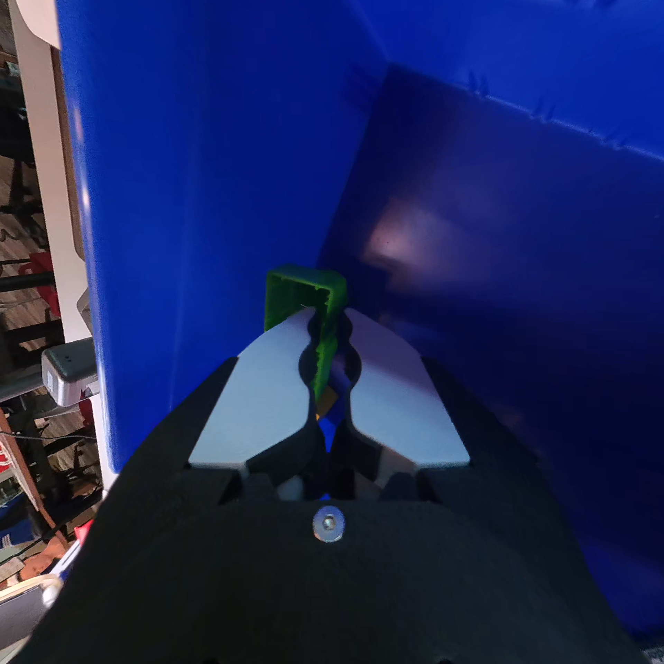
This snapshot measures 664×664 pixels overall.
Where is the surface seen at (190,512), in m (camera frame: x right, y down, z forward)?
(-0.028, 0.035, 0.054)

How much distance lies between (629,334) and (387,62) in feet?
0.452

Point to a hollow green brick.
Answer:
(305, 291)

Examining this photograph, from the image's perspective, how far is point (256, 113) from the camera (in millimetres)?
85

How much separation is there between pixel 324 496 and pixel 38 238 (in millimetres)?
2809

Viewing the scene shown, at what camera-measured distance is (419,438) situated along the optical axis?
0.068 m

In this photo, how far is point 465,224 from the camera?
116mm

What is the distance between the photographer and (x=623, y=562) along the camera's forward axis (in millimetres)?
126

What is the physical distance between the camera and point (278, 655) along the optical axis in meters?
0.037

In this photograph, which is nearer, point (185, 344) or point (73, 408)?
point (185, 344)

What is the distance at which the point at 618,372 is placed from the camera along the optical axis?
0.106 metres

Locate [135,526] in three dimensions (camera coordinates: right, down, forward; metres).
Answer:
(-0.037, 0.037, 0.053)

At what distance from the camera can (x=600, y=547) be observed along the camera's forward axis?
0.129 m

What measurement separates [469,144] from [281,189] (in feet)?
0.245

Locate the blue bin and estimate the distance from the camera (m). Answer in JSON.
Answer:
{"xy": [201, 179], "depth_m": 0.085}

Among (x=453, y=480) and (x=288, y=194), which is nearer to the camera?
(x=453, y=480)

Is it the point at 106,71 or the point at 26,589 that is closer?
the point at 106,71

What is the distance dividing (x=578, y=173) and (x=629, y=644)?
0.121m

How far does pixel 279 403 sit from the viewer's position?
0.078 metres

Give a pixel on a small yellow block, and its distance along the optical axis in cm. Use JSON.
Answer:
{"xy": [325, 402], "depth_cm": 18.0}
